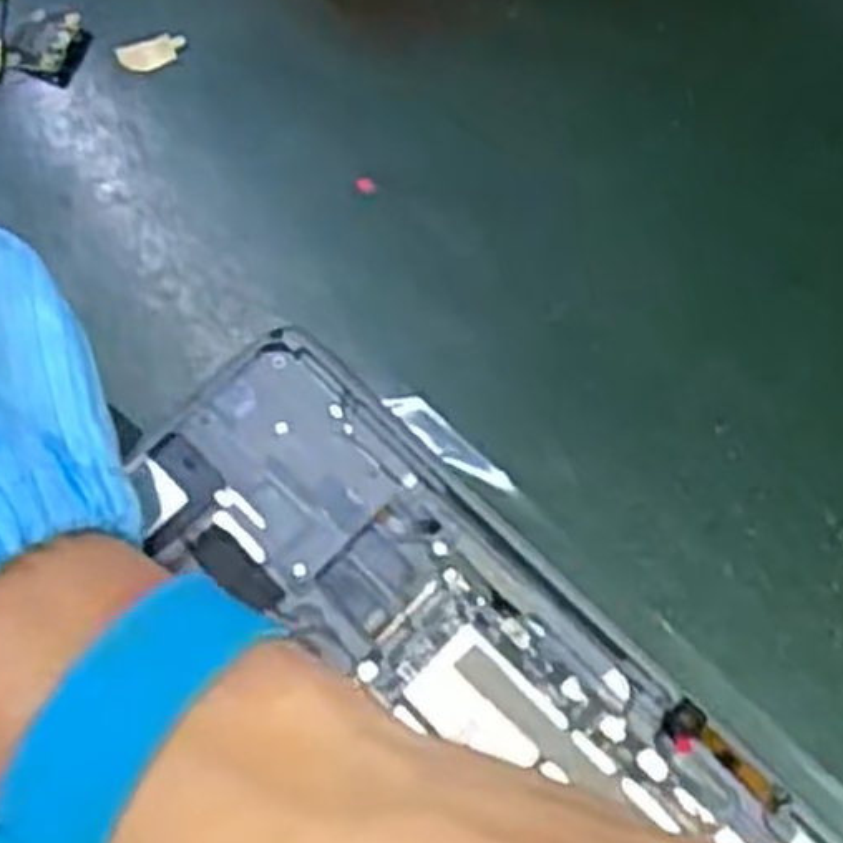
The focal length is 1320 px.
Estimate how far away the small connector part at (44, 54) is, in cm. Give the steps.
Endpoints: (6, 43), (92, 43)
Physical size ≈ 2.5 cm
Size in the image = 92 − 6 = 86 px
Distance = focal length × physical size ÷ size in the image = 1320 × 2.5 ÷ 86 = 38.4 cm
